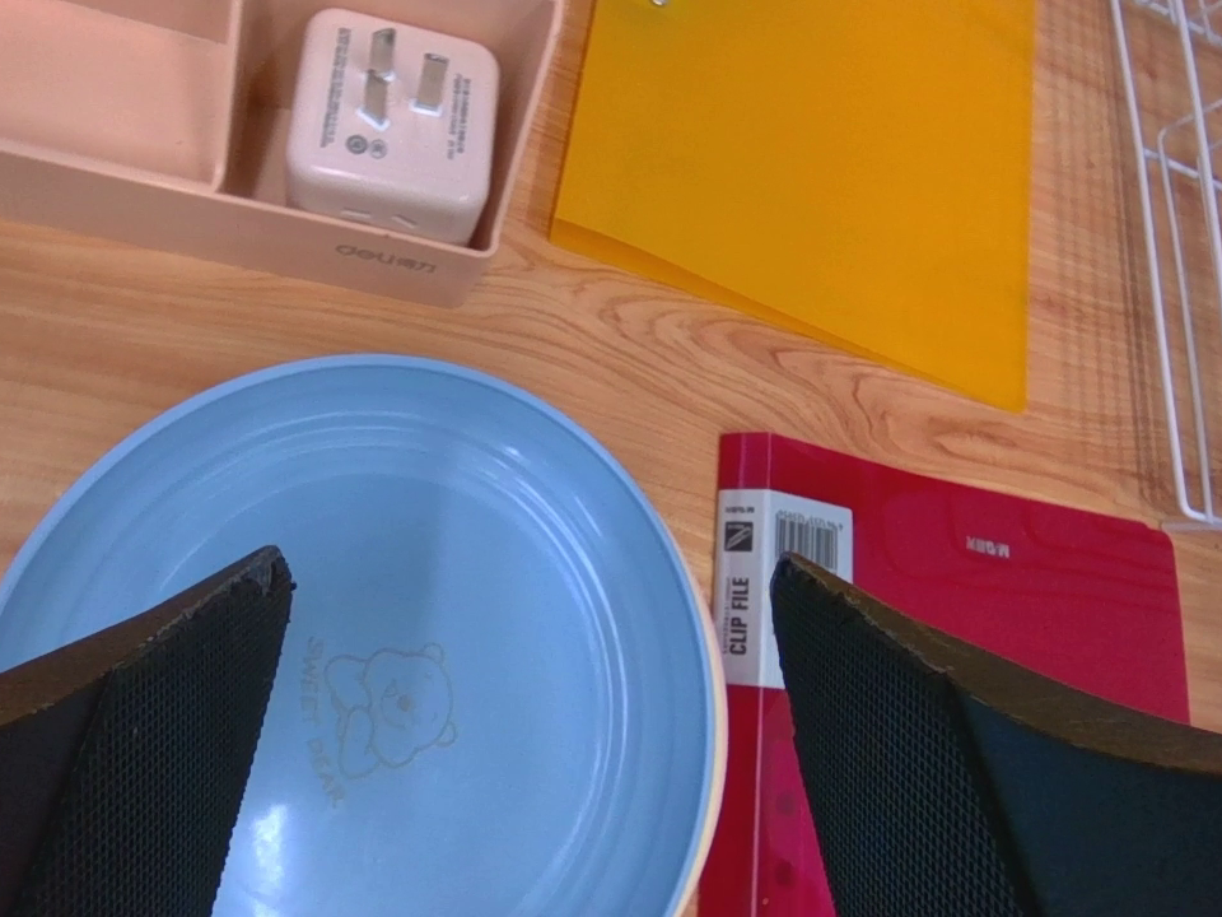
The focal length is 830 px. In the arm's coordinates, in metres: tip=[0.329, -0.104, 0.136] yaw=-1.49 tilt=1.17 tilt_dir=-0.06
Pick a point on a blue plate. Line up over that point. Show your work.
Blue plate: pixel (484, 778)
Where the gripper would land: (412, 621)
Error right in the image ≈ 0.025 m
Error up in the image ≈ -0.045 m
Image right, in the arm's axes = (cos(yaw), sin(yaw)) = (cos(-1.49), sin(-1.49)) = (0.081, -0.997)
Image up, in the arm's axes = (-sin(yaw), cos(yaw)) = (0.997, 0.081)
Move = error right × image right + error up × image up = 0.025 × (0.081, -0.997) + (-0.045) × (0.997, 0.081) = (-0.043, -0.029) m
Target = tip + move = (0.329, -0.104) + (-0.043, -0.029) = (0.286, -0.133) m
Length of the move = √((-0.043)² + (-0.029)²) = 0.052 m
Lined up before the move (within 0.02 m)? 0.052 ≥ 0.02, so no
